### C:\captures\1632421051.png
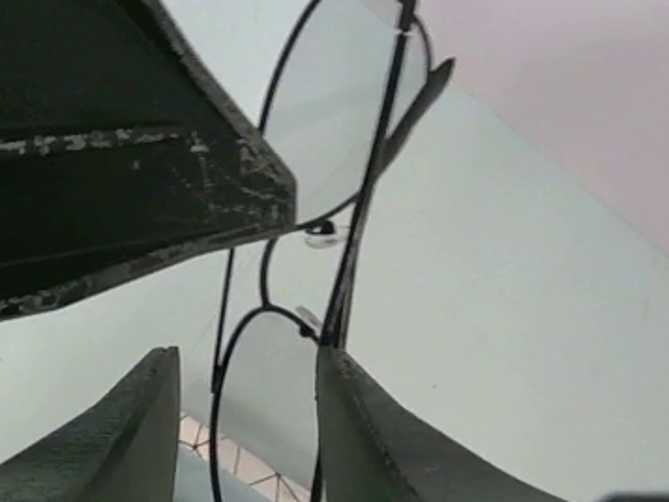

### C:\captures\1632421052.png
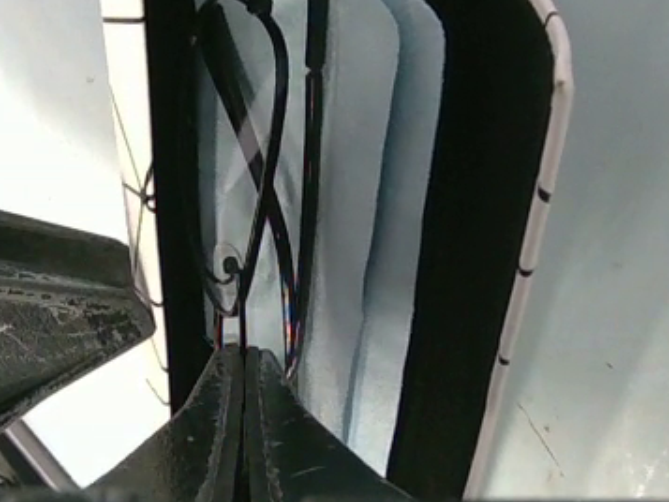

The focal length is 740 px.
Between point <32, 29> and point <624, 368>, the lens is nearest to point <624, 368>.
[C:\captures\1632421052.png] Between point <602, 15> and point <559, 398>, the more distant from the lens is point <559, 398>.
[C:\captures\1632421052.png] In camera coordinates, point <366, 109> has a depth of 12.6 centimeters.
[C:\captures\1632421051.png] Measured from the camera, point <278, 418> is 47.5 centimeters away.
